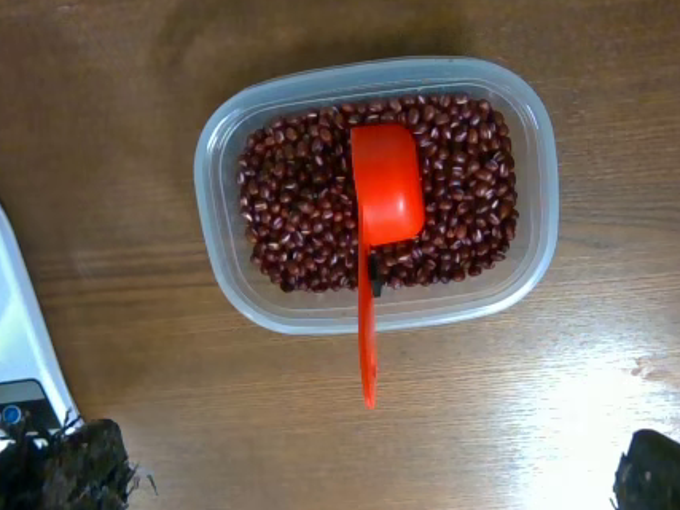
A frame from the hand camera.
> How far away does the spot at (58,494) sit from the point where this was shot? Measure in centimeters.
Around 7.8 cm.
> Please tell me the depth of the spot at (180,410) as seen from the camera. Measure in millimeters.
Estimated at 351 mm.
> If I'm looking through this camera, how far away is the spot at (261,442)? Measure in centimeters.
Roughly 35.1 cm from the viewpoint.
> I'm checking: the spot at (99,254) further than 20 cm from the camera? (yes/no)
Yes
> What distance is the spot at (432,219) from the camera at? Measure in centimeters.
Close to 25.1 cm.
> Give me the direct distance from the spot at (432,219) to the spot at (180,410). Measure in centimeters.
Looks like 21.8 cm.
